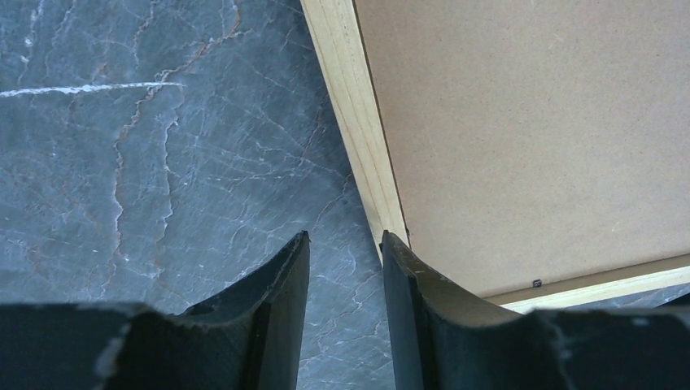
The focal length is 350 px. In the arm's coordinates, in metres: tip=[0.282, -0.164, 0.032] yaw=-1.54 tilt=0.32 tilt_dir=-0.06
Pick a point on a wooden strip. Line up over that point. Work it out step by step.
Wooden strip: pixel (331, 18)
Where the gripper would land: (344, 208)
Offset right in the picture ≈ -0.004 m
Offset up in the picture ≈ 0.084 m
Picture right, in the arm's axes = (cos(yaw), sin(yaw)) = (cos(-1.54), sin(-1.54)) = (0.031, -1.000)
Picture up, in the arm's axes = (-sin(yaw), cos(yaw)) = (1.000, 0.031)
Move = offset right * picture right + offset up * picture up = -0.004 * (0.031, -1.000) + 0.084 * (1.000, 0.031) = (0.084, 0.007) m
Target = tip + move = (0.282, -0.164) + (0.084, 0.007) = (0.366, -0.157) m
Distance to move = sqrt(0.084^2 + 0.007^2) = 0.084 m
Lined up before moving (within 0.02 m)? 0.084 >= 0.02, so no
